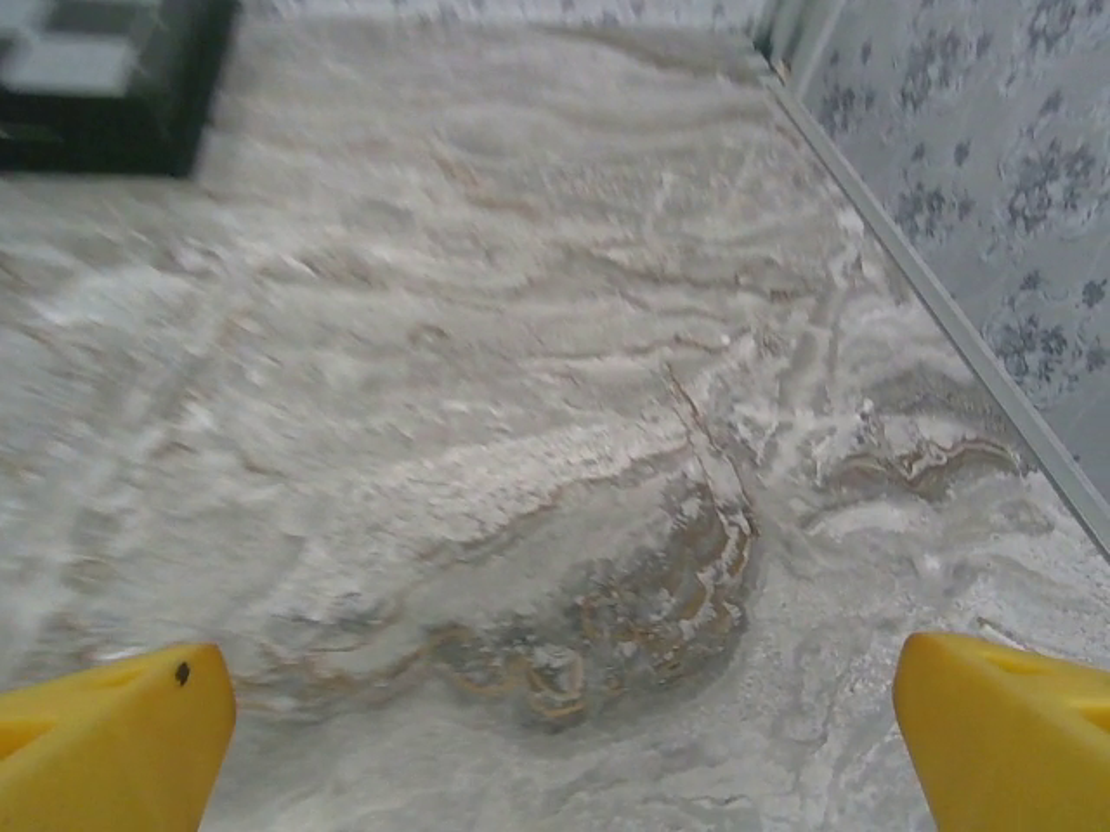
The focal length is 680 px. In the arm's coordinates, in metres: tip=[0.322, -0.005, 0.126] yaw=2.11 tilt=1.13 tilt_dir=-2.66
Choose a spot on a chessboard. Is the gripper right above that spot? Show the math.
Chessboard: pixel (106, 78)
Going straight down, the gripper lands at: (520, 808)
Gap right in the image ≈ -0.178 m
Gap up in the image ≈ 0.250 m
Image right, in the arm's axes = (cos(yaw), sin(yaw)) = (cos(2.11), sin(2.11)) = (-0.513, 0.858)
Image up, in the arm's axes = (-sin(yaw), cos(yaw)) = (-0.858, -0.513)
Move = gap right * image right + gap up * image up = -0.178 * (-0.513, 0.858) + 0.250 * (-0.858, -0.513) = (-0.123, -0.281) m
Goal = tip + move = (0.322, -0.005) + (-0.123, -0.281) = (0.199, -0.286) m
Distance to move = sqrt((-0.123)^2 + (-0.281)^2) = 0.307 m
Lined up (within 0.02 m)? 0.307 >= 0.02, so no
